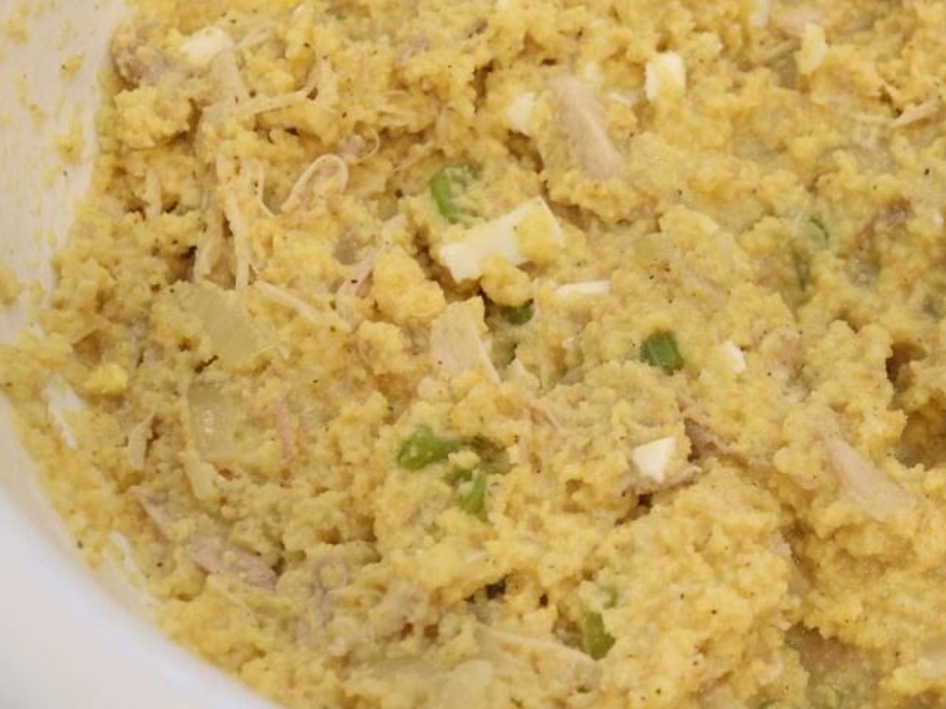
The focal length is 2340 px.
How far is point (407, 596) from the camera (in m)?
0.331
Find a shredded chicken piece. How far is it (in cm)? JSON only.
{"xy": [208, 547], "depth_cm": 34.5}
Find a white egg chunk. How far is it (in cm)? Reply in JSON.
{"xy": [501, 241], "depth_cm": 36.9}
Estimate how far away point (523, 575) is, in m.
0.334
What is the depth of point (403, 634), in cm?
33.2
